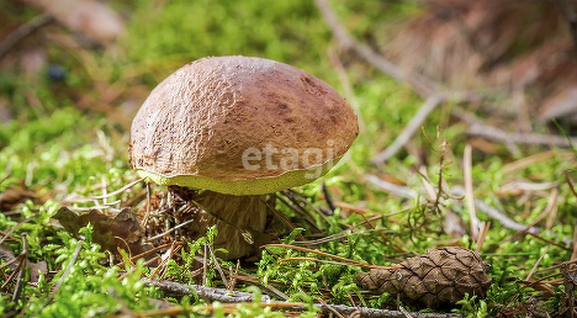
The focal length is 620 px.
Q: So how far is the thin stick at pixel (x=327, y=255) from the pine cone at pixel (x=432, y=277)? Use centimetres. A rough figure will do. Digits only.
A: 4
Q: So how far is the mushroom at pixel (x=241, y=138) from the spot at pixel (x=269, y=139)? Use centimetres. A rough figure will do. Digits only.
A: 1
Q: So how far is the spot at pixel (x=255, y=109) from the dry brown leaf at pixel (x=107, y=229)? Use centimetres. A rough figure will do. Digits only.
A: 8
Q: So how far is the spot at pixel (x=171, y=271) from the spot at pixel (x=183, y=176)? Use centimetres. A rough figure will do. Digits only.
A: 4
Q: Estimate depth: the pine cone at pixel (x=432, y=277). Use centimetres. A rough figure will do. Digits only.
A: 24
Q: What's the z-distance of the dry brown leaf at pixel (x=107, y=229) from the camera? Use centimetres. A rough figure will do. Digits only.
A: 26
